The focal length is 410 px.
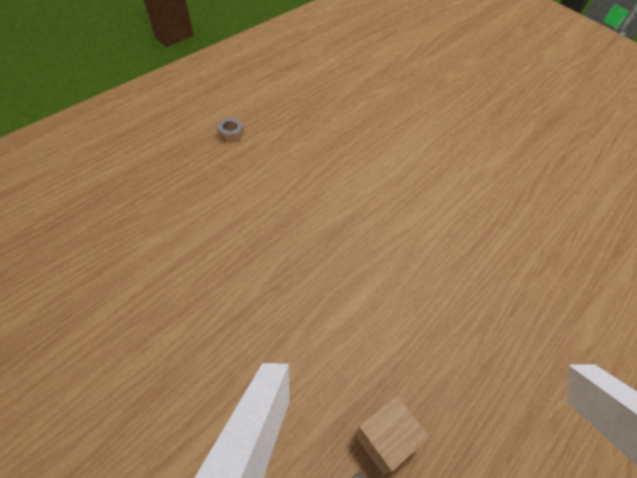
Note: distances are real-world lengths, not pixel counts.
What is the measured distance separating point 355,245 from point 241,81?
21.1cm

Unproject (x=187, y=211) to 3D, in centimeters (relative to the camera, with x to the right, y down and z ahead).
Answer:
(-9.8, -2.1, 32.3)

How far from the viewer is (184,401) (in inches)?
9.67

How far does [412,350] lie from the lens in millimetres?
266

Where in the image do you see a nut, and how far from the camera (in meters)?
(231, 131), 0.358 meters

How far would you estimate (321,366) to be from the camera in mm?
259

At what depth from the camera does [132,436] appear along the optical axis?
23.5 centimetres

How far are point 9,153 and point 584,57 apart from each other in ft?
1.93

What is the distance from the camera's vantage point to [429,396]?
25.0 cm

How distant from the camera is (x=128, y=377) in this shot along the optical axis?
0.25 m

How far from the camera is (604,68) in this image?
0.46m

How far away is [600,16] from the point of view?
4.324ft

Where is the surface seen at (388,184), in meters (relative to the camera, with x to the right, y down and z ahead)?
(0.060, -0.046, 0.346)

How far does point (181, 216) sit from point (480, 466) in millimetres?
264

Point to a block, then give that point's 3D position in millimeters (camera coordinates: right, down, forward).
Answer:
(391, 436), at (39, 105, 212)

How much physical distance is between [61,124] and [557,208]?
1.396 ft
